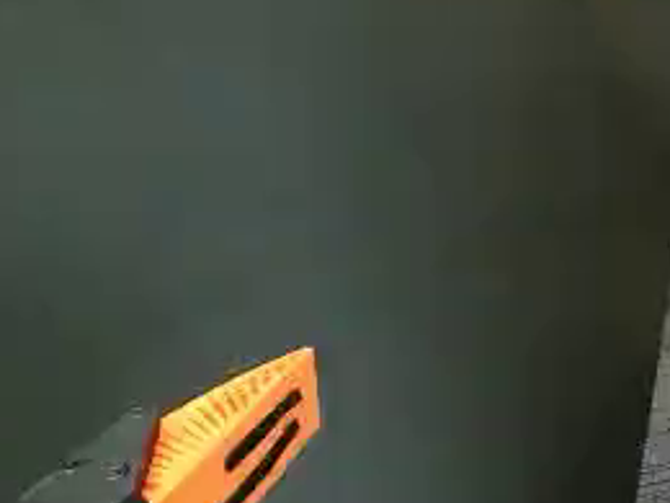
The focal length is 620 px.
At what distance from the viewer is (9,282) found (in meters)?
0.36

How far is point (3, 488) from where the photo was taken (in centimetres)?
40.9

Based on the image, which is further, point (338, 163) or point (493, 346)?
point (493, 346)

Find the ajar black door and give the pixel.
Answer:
(207, 37)

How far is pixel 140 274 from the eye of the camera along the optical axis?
0.39m

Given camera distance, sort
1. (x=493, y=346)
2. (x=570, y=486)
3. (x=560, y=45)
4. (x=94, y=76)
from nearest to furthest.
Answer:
(x=94, y=76) → (x=560, y=45) → (x=493, y=346) → (x=570, y=486)

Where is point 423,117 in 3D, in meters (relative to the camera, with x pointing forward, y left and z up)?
(0.416, -0.058, 0.090)

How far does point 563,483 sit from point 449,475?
0.22 meters

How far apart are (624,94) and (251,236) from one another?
1.063 feet

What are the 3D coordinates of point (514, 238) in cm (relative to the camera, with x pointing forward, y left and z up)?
(50.6, -14.8, 1.0)

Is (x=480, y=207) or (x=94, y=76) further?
(x=480, y=207)

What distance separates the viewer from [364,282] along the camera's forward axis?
0.46 meters

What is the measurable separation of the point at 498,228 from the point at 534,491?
1.283 feet

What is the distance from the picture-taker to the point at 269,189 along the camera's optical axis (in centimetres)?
39.7

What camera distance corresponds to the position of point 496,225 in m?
0.49

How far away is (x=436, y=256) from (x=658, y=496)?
90.3cm

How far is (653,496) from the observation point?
1.06 m

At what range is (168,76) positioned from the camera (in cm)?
34.6
